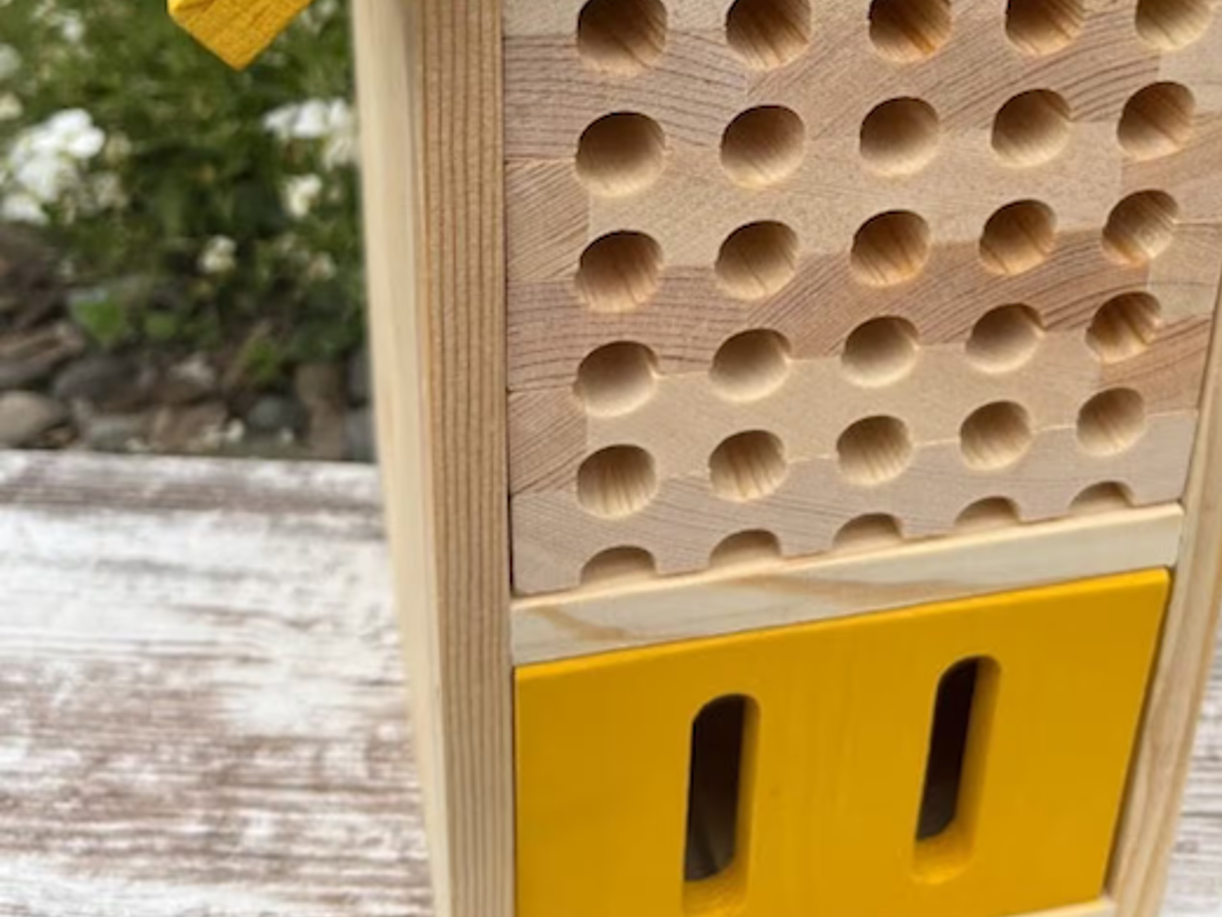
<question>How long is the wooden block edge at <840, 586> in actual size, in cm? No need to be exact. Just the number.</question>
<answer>10</answer>
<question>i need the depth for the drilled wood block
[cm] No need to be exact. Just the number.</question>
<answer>38</answer>
